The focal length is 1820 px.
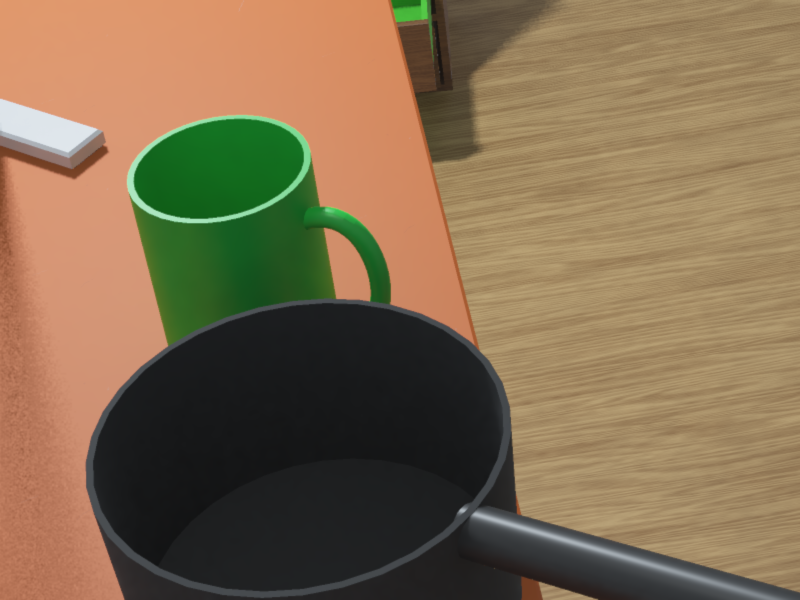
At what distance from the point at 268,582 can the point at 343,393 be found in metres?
0.091

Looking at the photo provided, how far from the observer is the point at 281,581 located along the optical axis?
786 millimetres

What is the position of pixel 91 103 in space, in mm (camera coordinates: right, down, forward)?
(-189, -120, 1115)

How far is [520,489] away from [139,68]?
1051mm

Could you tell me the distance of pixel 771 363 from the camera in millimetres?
2197

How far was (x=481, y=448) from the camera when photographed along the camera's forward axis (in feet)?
2.562

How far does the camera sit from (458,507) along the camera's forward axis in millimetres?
808

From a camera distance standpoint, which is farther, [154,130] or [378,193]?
[154,130]

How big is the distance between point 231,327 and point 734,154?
1.846 m

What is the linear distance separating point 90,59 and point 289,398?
0.420 meters

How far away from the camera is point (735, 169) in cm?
251.1

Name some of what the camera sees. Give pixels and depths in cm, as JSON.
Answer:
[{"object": "pot", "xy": [341, 473], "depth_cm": 83.3}]

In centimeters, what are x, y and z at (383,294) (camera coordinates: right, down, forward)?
(-0.8, -0.3, 84.6)

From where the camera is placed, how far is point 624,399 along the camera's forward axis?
2.178 meters

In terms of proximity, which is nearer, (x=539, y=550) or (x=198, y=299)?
(x=539, y=550)

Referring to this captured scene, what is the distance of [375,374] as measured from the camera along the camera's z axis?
2.638ft

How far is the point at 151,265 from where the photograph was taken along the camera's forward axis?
850 millimetres

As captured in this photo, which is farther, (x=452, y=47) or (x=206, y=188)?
(x=452, y=47)
